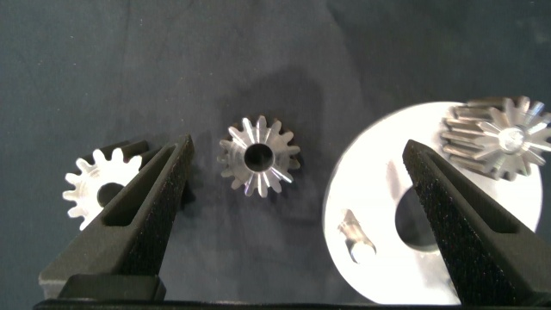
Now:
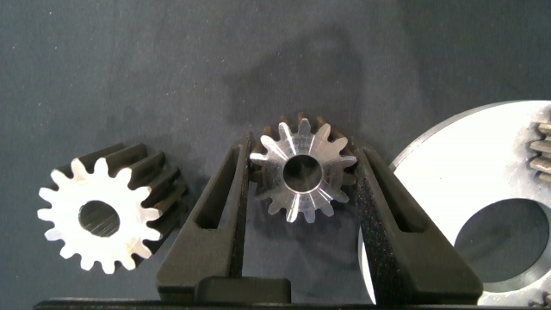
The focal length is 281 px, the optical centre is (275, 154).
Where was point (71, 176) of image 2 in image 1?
[92, 163]
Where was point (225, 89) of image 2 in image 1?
[213, 95]
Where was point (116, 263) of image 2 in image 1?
hidden
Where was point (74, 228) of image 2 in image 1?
[93, 206]
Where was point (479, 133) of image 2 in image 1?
[407, 127]
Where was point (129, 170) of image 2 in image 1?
[140, 157]
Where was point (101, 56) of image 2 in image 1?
[112, 70]
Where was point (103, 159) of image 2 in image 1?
[119, 149]
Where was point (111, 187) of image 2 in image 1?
[125, 170]
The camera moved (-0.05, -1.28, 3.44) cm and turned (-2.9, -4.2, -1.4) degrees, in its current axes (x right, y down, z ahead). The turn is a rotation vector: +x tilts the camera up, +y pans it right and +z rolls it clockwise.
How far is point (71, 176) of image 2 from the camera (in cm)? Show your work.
In image 1: (92, 163)
Lens distortion: small
With the camera's turn undone = (92, 163) rotated by (2.9, 4.2, 1.4) degrees = (120, 145)
Parallax in x = 120 - 71 = 49 px
Pixels from centre = 120 - 275 = -155 px
Depth = (focal length * move right - pixels from centre * move ahead) / parallax = (281 * (-0.05) - (-155) * 3.44) / 49 = (-14.05 - (-533.2)) / 49 = 519.15 / 49 = 10.6 cm
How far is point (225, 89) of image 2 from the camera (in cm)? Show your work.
In image 1: (213, 95)
Lens distortion: small
With the camera's turn undone = (213, 95) rotated by (2.9, 4.2, 1.4) degrees = (235, 80)
Parallax in x = 235 - 225 = 10 px
Pixels from centre = 235 - 275 = -40 px
Depth = (focal length * move right - pixels from centre * move ahead) / parallax = (281 * (-0.05) - (-40) * 3.44) / 10 = (-14.05 - (-137.6)) / 10 = 123.55 / 10 = 12.4 cm
